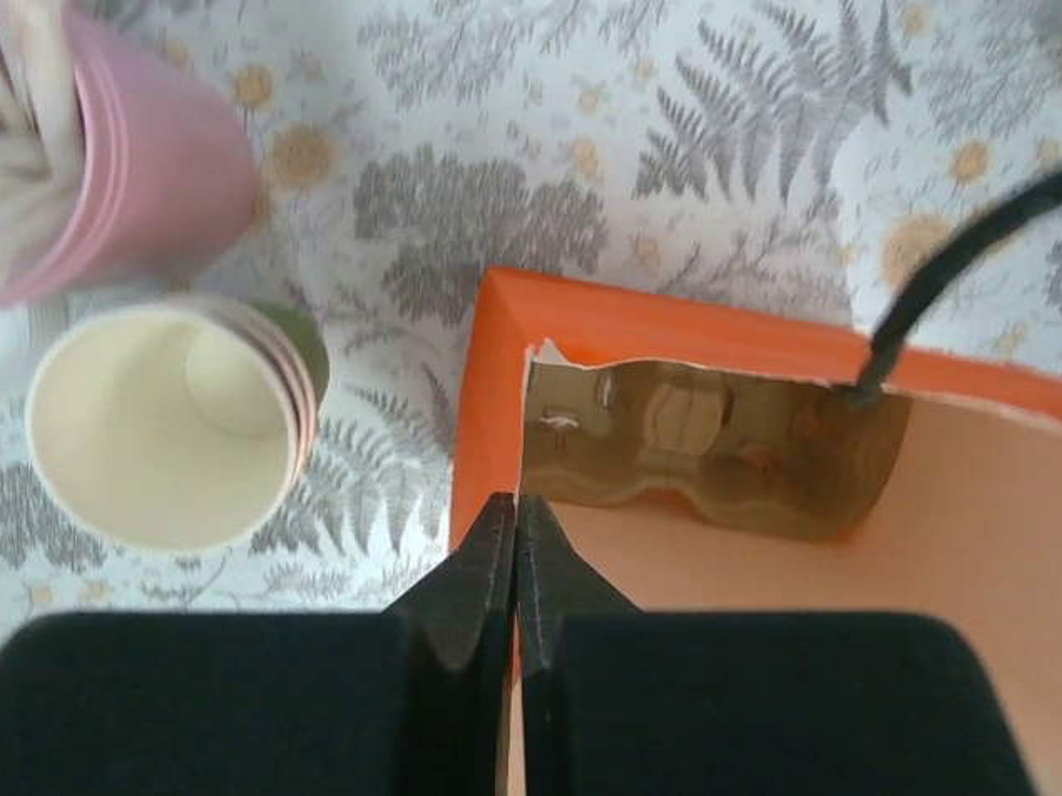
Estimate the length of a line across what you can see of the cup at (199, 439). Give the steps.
Real span ≈ 9.1 cm
Opposite edges: (31, 387), (299, 471)
Apparent span = √((299 − 31)² + (471 − 387)²) = 281 px
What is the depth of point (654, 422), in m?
0.380
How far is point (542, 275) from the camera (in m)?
0.376
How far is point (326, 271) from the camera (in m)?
0.371
